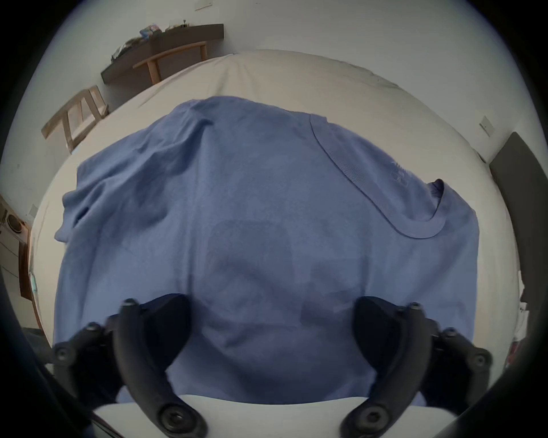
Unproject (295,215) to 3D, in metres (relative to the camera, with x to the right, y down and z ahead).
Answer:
(0.019, -0.004, 0.144)

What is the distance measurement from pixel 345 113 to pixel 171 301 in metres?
0.312

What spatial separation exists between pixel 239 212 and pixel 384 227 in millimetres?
150

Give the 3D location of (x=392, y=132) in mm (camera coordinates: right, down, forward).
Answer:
(197, -147, 198)

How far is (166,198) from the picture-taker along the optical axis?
144 mm

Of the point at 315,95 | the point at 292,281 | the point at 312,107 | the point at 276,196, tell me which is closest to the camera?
the point at 292,281

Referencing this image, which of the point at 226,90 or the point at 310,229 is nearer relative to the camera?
the point at 310,229

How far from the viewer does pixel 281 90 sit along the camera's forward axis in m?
0.228

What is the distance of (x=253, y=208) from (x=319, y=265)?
7.6 centimetres

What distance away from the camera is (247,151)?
159 millimetres

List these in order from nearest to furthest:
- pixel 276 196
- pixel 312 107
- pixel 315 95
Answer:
pixel 276 196, pixel 312 107, pixel 315 95

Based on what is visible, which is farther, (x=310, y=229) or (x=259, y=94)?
(x=259, y=94)

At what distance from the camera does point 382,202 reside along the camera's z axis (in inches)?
6.17

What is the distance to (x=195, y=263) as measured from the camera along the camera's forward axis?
12.6 centimetres

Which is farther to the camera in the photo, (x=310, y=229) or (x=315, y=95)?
(x=315, y=95)

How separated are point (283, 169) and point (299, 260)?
0.289 feet

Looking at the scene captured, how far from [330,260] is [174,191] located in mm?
166

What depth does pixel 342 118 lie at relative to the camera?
193 mm

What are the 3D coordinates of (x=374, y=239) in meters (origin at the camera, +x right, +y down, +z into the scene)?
(0.101, 0.020, 0.143)

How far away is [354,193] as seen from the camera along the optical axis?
15.7 centimetres

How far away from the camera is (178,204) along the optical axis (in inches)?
5.61

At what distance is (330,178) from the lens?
0.526ft

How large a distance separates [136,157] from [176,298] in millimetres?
187
